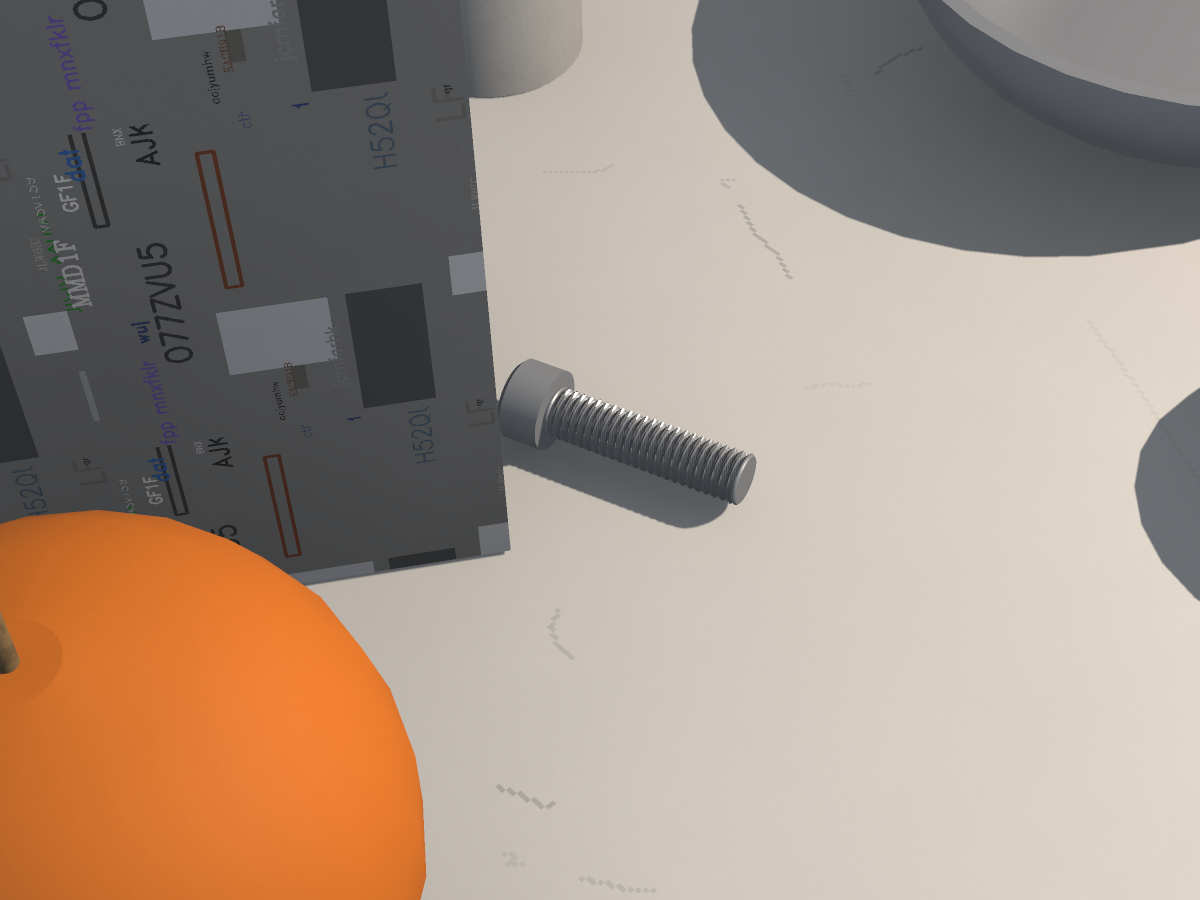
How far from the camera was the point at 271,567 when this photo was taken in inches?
8.61

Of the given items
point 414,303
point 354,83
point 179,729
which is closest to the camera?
point 179,729

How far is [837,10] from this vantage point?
1.226 ft

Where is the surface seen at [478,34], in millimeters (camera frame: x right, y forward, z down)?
(-21, 348, -72)

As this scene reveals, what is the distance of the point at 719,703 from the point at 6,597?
0.10 metres

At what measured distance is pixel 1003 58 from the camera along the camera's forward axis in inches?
12.44

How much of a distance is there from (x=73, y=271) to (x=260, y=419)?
0.03m

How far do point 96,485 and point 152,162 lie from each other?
0.177ft

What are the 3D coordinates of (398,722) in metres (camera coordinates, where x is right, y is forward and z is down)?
(-0.022, 0.219, 0.030)

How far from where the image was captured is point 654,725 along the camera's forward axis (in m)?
0.27

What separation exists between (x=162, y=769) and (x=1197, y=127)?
0.637 feet

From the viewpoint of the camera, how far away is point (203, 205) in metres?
0.23

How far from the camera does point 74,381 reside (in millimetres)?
248

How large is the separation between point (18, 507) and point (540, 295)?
3.79 inches

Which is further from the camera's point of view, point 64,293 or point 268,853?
point 64,293

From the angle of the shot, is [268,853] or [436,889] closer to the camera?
[268,853]

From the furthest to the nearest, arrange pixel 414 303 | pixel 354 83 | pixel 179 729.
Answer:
pixel 414 303 → pixel 354 83 → pixel 179 729

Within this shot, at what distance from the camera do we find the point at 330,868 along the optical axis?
0.644ft

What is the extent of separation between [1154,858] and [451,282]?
0.11 m

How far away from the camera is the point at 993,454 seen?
0.30 m

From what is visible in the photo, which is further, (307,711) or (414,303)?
(414,303)

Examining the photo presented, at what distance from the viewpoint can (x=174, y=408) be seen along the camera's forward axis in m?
0.26

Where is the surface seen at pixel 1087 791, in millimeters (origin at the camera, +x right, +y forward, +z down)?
(63, 259, 44)
